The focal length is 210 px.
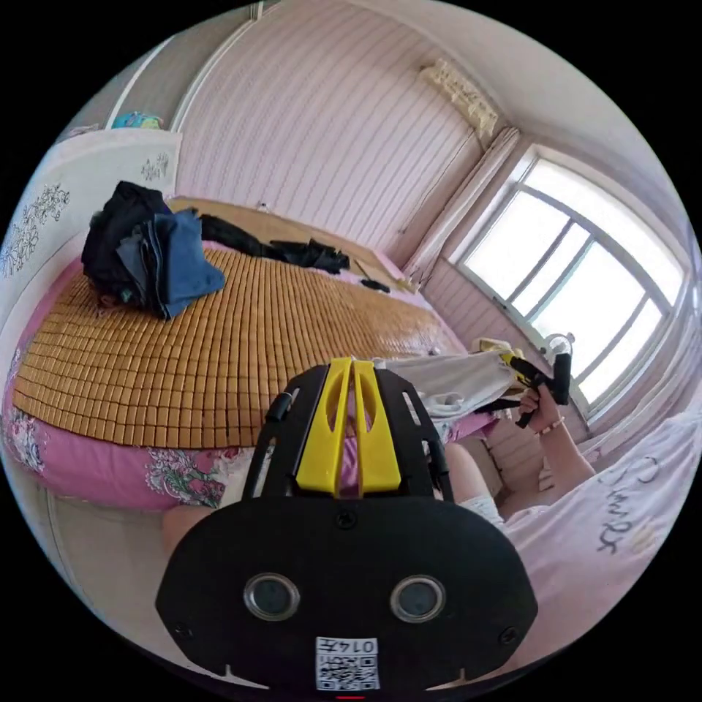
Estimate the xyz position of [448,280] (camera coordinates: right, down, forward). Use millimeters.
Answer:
(1207, -1010, 2376)

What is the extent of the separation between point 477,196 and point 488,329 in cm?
163.0

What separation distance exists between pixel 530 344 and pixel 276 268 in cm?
244.0

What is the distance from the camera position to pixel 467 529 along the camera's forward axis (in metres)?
0.042

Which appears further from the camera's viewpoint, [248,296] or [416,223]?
[416,223]

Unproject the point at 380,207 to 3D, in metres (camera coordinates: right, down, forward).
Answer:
(0.299, -1.734, 1.976)

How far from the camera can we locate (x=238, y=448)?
1.356 ft

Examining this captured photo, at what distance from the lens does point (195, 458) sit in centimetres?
34.6

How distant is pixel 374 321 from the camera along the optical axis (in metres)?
1.144

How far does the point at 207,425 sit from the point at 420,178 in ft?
9.289

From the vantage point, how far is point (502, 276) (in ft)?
6.697

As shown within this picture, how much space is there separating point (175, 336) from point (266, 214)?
1.725 m

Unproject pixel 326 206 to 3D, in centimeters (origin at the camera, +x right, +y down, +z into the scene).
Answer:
(-29.5, -161.1, 182.1)

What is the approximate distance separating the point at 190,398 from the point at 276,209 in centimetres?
209.2

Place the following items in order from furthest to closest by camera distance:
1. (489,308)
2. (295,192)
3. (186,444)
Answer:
1. (489,308)
2. (295,192)
3. (186,444)

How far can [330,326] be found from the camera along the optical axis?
2.954 ft

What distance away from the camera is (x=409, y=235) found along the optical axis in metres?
2.355

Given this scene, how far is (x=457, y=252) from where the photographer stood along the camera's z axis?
2275 millimetres

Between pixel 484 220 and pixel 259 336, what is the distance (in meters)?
2.874

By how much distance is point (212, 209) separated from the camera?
118.0 cm

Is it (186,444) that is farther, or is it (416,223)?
(416,223)

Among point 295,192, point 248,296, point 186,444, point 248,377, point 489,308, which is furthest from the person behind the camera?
point 489,308

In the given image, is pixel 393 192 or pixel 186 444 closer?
pixel 186 444
